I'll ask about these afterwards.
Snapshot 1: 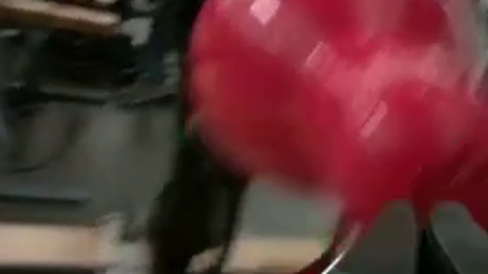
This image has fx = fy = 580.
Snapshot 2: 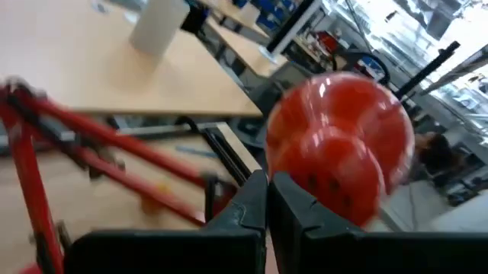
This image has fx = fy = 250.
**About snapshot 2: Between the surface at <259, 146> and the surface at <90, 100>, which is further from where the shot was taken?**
the surface at <259, 146>

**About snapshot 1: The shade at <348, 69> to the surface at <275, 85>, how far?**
0.1 ft

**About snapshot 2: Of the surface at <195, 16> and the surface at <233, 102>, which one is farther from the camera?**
the surface at <195, 16>

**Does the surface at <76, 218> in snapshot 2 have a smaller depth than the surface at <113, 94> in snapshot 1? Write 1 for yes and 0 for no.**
1

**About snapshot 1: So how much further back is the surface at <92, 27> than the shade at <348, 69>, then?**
6.2 ft

